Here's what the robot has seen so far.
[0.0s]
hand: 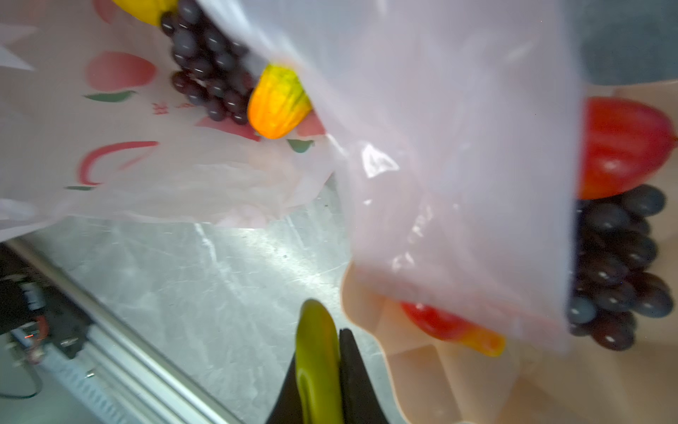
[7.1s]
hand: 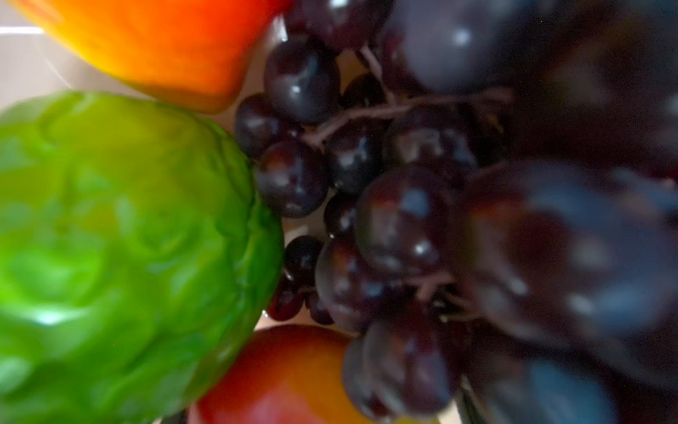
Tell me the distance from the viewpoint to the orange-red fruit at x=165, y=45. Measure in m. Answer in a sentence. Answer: Relative to the camera, the orange-red fruit at x=165, y=45 sits at a depth of 0.047 m.
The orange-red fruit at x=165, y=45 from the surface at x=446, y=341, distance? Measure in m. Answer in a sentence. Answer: As the crow flies, the orange-red fruit at x=165, y=45 to the surface at x=446, y=341 is 0.075 m.
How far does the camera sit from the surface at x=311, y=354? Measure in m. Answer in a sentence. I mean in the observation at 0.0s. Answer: The camera sees the surface at x=311, y=354 at a depth of 0.068 m.
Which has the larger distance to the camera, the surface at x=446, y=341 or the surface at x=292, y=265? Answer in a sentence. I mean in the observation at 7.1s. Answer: Of the surface at x=446, y=341 and the surface at x=292, y=265, the one with the larger depth is the surface at x=292, y=265.
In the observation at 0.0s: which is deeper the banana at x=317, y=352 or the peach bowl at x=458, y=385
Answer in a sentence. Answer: Between the banana at x=317, y=352 and the peach bowl at x=458, y=385, the greater distance from the camera belongs to the peach bowl.
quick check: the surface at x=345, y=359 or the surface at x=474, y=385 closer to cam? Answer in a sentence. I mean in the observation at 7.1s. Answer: Of the surface at x=474, y=385 and the surface at x=345, y=359, the one nearer the lens is the surface at x=474, y=385.
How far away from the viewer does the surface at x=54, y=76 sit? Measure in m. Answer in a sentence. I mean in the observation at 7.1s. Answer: The estimated depth of the surface at x=54, y=76 from the camera is 0.067 m.
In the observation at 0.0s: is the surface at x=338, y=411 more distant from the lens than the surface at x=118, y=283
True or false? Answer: false
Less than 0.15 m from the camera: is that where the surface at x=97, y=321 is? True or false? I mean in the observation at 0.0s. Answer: false
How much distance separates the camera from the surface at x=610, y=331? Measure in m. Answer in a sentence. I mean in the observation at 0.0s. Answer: The camera sees the surface at x=610, y=331 at a depth of 0.135 m.
